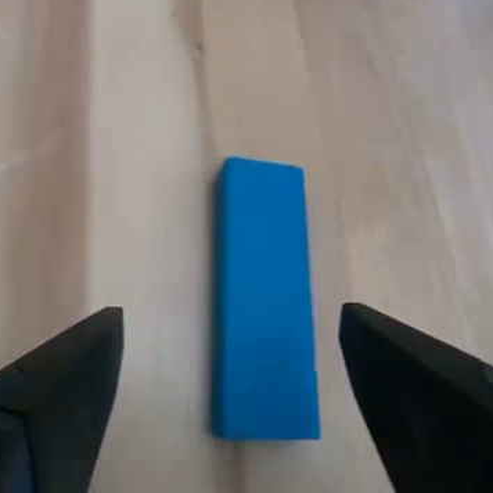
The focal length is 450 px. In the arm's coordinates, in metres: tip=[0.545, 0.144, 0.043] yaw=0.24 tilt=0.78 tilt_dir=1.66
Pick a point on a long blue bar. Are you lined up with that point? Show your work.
Long blue bar: pixel (266, 299)
Where the gripper would land if it went straight down: (213, 349)
Offset right in the picture ≈ 0.017 m
Offset up in the picture ≈ 0.016 m
Picture right, in the arm's axes = (cos(yaw), sin(yaw)) = (cos(0.24), sin(0.24)) = (0.971, 0.238)
Picture up, in the arm's axes = (-sin(yaw), cos(yaw)) = (-0.238, 0.971)
Move = offset right * picture right + offset up * picture up = 0.017 * (0.971, 0.238) + 0.016 * (-0.238, 0.971) = (0.013, 0.020) m
Target = tip + move = (0.545, 0.144) + (0.013, 0.020) = (0.558, 0.164) m
Length of the move = sqrt(0.013^2 + 0.020^2) = 0.024 m
Lined up (within 0.02 m)? 0.024 >= 0.02, so no
